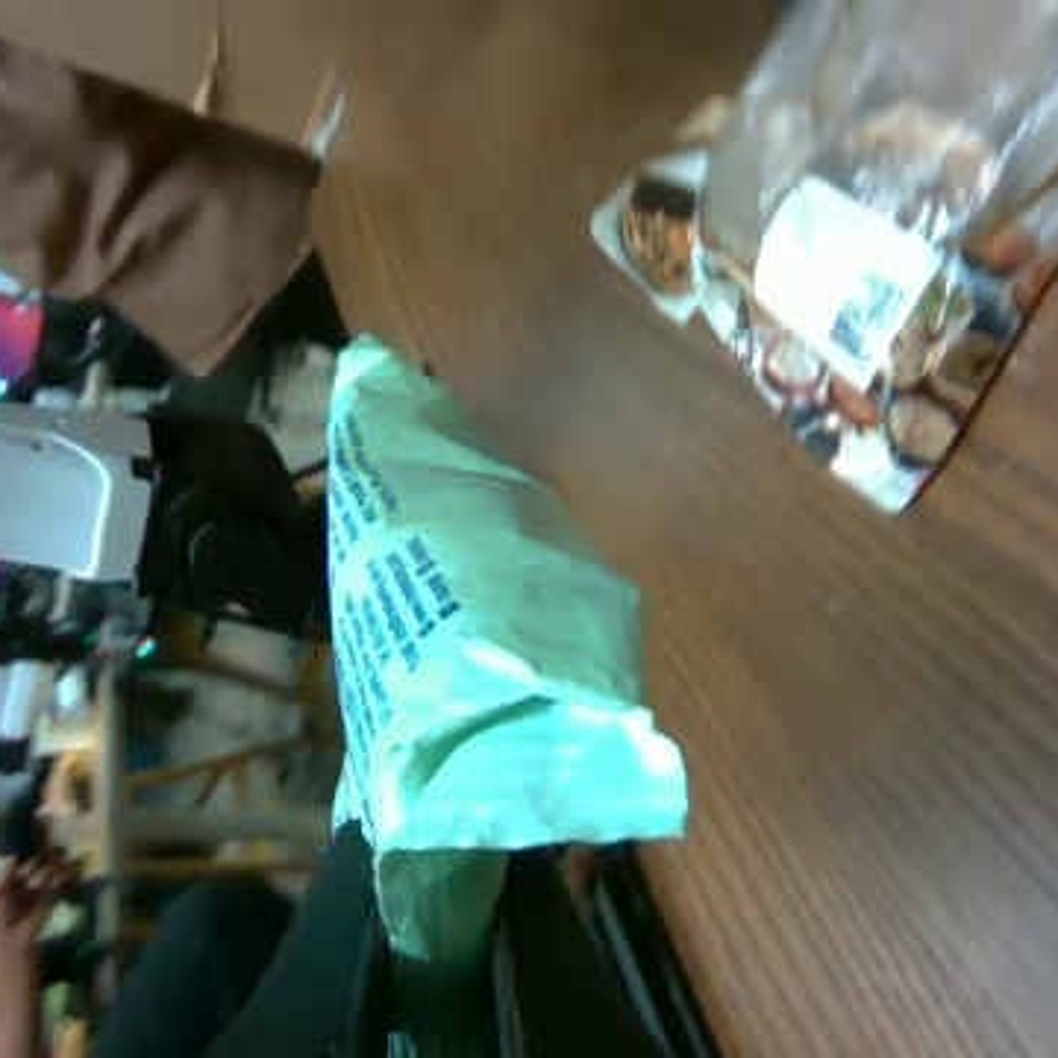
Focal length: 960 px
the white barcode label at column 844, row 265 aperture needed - 38 millimetres
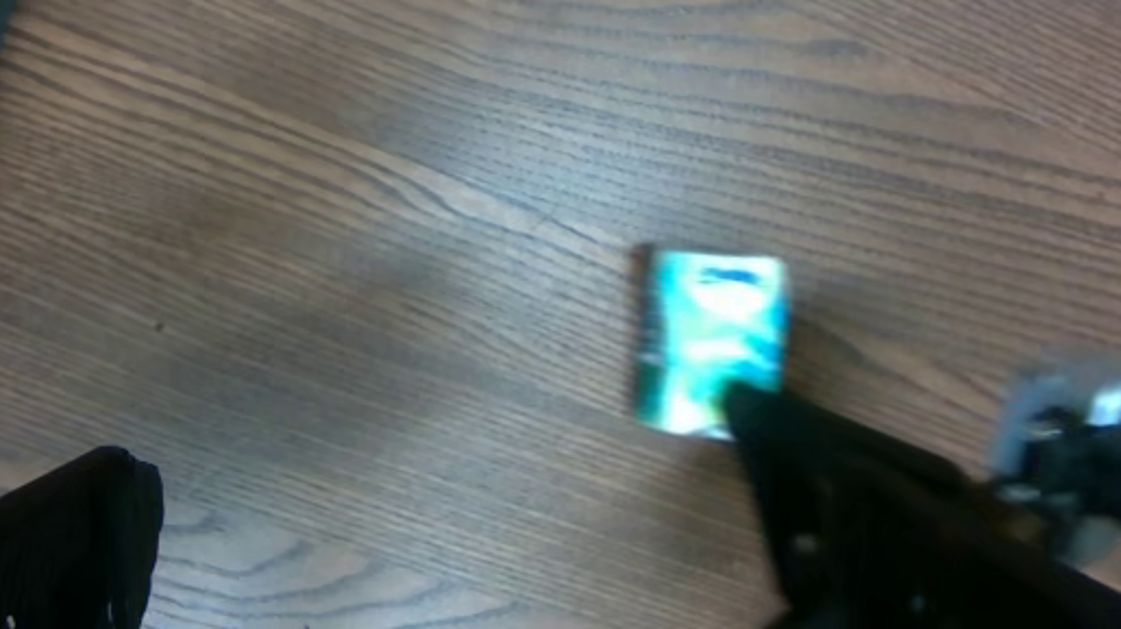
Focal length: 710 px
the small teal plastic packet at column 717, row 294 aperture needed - 56 millimetres
